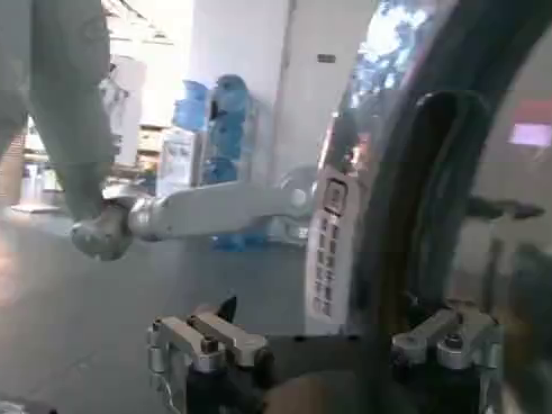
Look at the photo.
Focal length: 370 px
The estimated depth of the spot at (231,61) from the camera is 11.1 ft.
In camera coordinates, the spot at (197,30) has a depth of 11.1 ft.
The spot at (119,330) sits 3.8 ft from the camera.
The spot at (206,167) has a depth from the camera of 8.7 ft.
